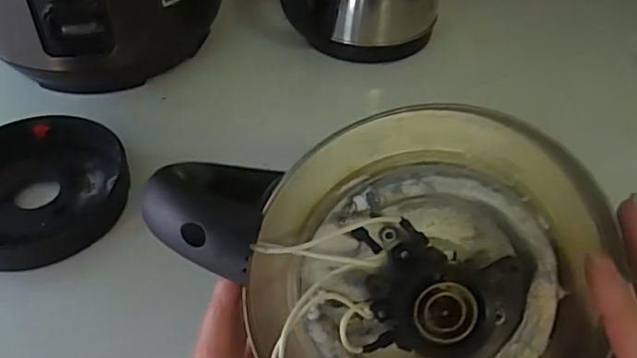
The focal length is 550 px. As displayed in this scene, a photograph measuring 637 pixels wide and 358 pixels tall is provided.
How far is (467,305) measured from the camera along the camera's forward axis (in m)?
0.222

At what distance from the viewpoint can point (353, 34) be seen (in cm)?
60.3

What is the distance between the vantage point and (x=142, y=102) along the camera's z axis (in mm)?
535

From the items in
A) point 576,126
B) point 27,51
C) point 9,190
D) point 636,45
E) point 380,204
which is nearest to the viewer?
point 380,204

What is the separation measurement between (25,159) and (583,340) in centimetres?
42.6

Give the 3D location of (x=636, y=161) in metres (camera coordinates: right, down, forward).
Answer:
(0.284, -0.016, 0.544)

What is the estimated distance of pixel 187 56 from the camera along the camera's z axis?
58.7cm

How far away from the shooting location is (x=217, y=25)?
64.2 centimetres

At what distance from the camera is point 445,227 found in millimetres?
242

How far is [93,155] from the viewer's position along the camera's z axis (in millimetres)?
460

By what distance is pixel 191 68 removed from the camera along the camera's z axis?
1.908ft

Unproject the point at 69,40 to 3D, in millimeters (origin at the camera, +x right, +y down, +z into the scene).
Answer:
(-227, -127, 479)

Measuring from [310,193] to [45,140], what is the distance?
33.2 centimetres

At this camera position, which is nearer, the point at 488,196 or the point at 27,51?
the point at 488,196

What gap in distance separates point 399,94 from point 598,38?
229 millimetres

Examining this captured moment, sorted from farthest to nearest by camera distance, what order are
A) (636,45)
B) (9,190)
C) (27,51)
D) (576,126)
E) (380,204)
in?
(636,45)
(576,126)
(27,51)
(9,190)
(380,204)

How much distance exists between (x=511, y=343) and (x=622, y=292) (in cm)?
4.9

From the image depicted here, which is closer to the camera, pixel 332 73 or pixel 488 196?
pixel 488 196

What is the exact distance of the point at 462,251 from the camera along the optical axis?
241 millimetres

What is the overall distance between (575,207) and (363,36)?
1.303ft

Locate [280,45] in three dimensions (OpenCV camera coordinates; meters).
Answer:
(-0.046, -0.154, 0.638)

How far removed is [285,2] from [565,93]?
0.311 metres

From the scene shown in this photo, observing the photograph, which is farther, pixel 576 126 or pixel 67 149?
pixel 576 126
